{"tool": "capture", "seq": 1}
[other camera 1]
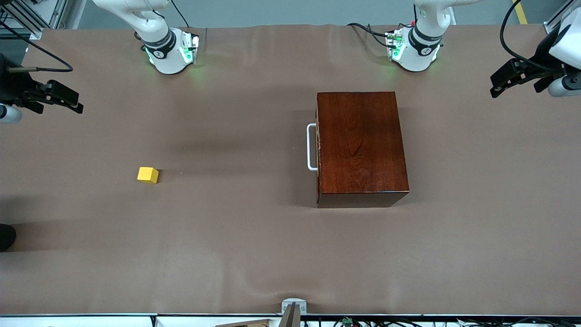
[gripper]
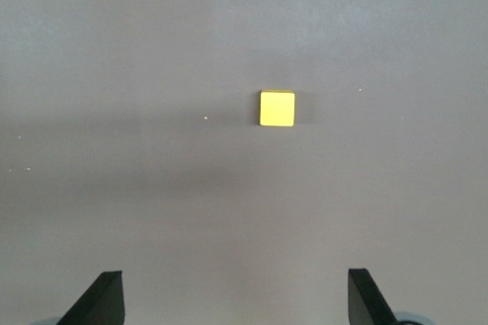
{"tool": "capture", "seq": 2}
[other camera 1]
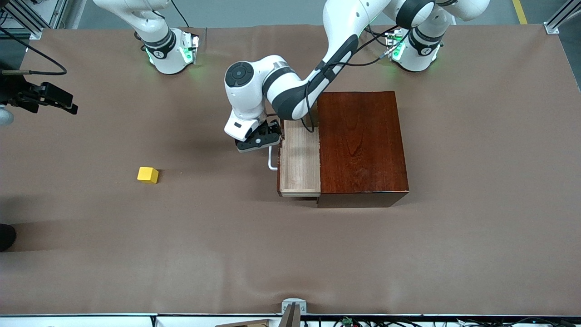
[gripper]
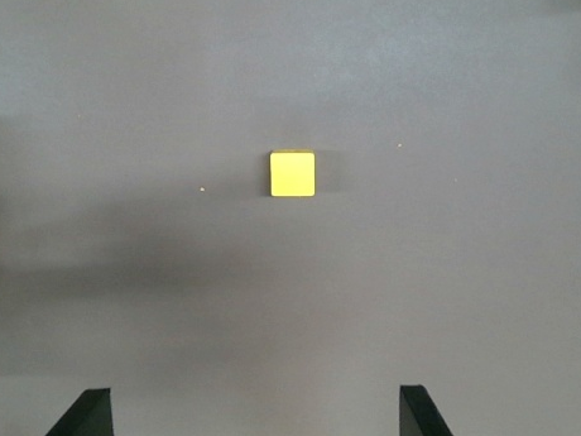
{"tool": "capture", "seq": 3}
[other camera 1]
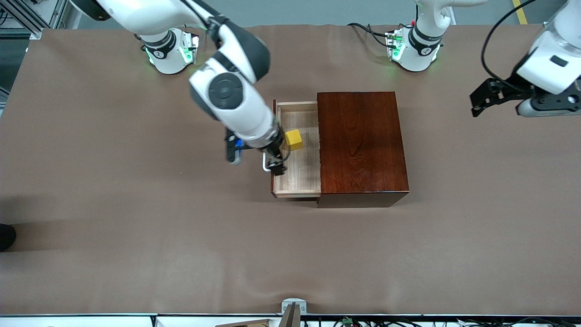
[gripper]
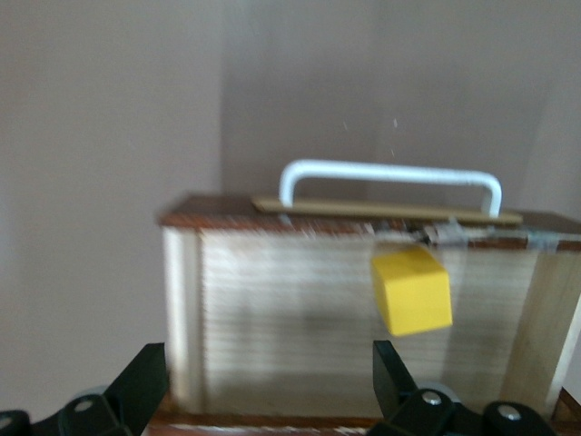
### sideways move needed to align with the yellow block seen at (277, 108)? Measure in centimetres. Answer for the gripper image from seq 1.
right by 3.8 cm

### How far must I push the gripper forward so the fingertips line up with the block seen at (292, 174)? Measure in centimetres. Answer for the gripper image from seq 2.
approximately 40.3 cm

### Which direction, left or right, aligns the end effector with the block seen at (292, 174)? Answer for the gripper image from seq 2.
right

